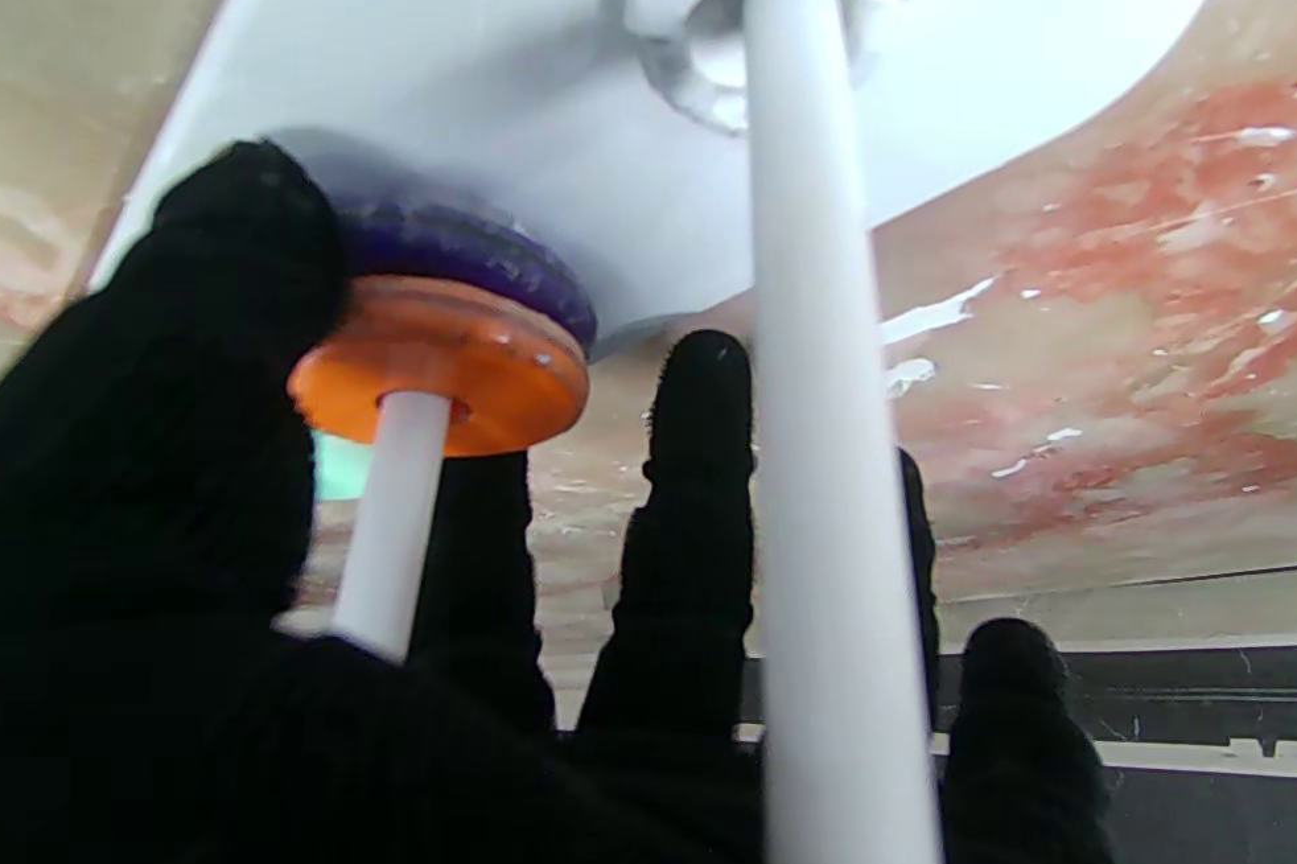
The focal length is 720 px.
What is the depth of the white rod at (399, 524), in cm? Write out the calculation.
Real span ~ 1.1 cm
Opposite edges: (357, 515), (428, 531)
Span in the image = sqrt((428 - 357)**2 + (531 - 515)**2) = 73 px
Depth = focal length * real span / span in the image = 720 * 1.1 / 73 = 10.8 cm
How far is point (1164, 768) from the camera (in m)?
0.374
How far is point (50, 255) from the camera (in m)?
0.145
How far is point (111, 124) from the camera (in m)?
0.113
